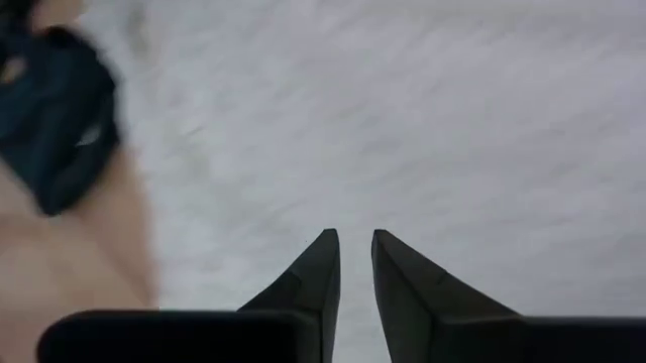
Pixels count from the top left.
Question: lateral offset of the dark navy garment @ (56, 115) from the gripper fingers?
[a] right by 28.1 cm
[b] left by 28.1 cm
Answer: b

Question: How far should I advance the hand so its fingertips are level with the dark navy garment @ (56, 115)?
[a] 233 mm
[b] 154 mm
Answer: a

